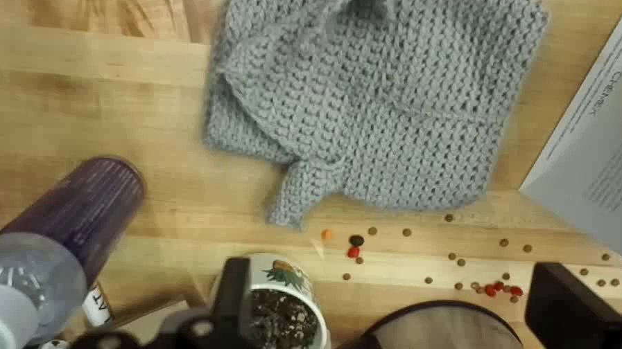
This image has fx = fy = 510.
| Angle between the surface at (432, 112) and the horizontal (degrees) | 7° |
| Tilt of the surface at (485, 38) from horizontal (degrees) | 31° |
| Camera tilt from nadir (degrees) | 17° |
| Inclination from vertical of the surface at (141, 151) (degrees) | 90° |
